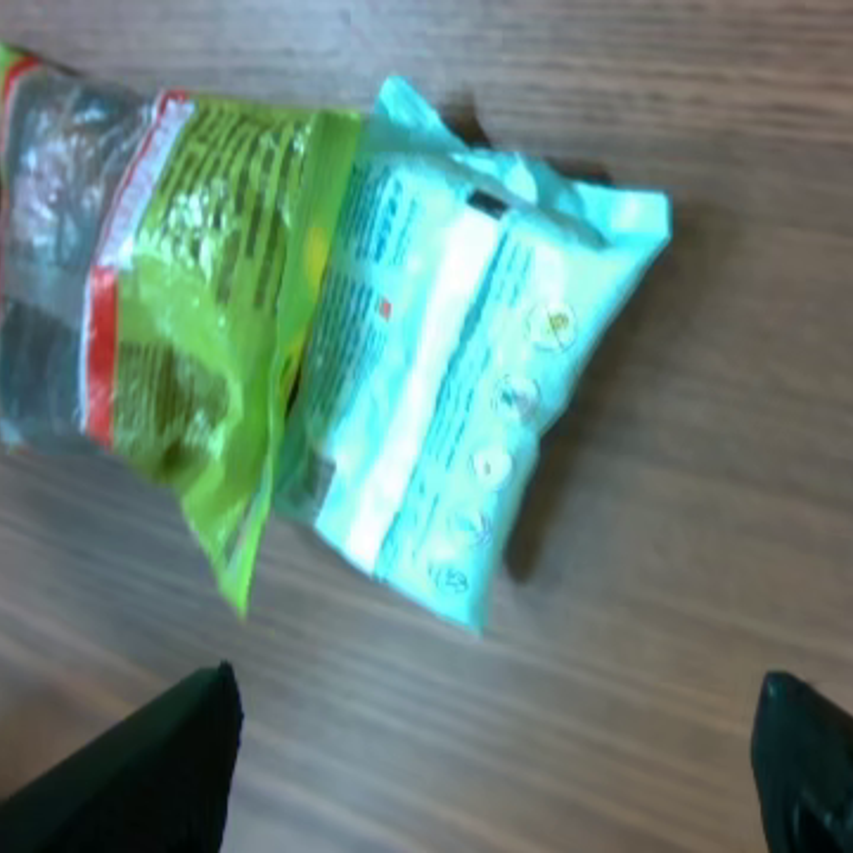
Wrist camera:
gripper tip distance to the green packet located at [494, 252]: 4.2 inches
